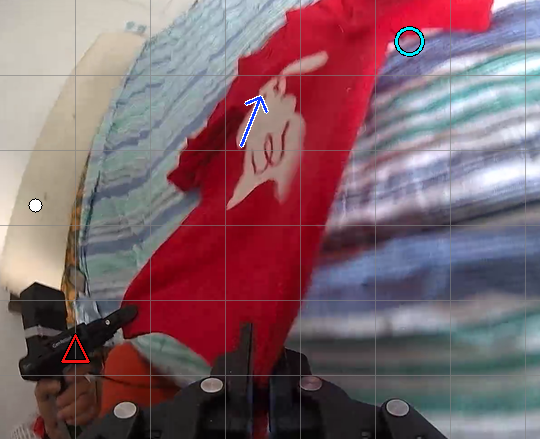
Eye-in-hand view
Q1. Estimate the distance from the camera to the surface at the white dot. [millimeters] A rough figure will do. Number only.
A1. 877

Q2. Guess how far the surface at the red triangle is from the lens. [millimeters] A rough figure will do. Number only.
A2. 224

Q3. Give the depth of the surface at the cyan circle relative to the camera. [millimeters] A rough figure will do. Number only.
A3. 194

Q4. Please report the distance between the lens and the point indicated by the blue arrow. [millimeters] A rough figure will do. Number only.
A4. 365

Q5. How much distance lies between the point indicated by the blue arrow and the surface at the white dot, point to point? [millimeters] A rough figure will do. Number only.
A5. 1101

